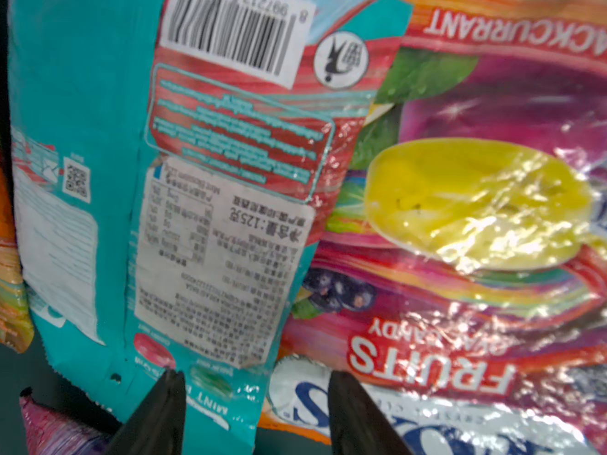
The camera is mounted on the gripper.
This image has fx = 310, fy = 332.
**What distance is the spot at column 389, row 425 from the camera at, in metres? Reply in plain English.**
I'd estimate 0.077 meters.

**At what distance from the camera does the spot at column 107, row 359 appear, in metres? Reply in plain English.**
It's 0.121 meters away.

**Of the spot at column 471, row 162 and the spot at column 240, row 448, is the latter farther from the camera?**
Yes.

